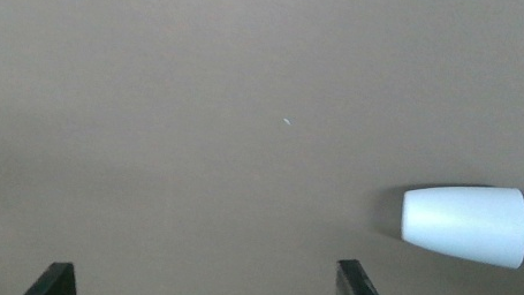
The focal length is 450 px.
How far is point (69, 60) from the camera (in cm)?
57.6
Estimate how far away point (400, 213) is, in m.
0.503
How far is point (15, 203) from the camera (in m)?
0.635
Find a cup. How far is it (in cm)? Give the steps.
Pixel: (466, 225)
Endpoints: (462, 257), (468, 187)
Apparent size = √((468 − 462)² + (257 − 187)²) = 70 px
Physical size ≈ 7.0 cm
Depth = focal length × physical size ÷ apparent size = 450 × 7.0 ÷ 70 = 45.0 cm
